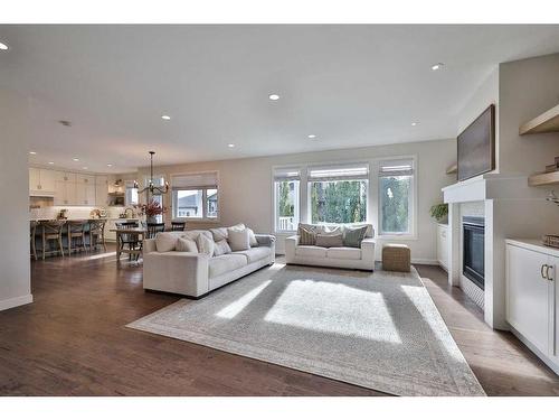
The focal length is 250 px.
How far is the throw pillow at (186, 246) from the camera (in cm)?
355.0
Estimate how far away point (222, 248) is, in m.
4.391
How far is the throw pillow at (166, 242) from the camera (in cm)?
360.4
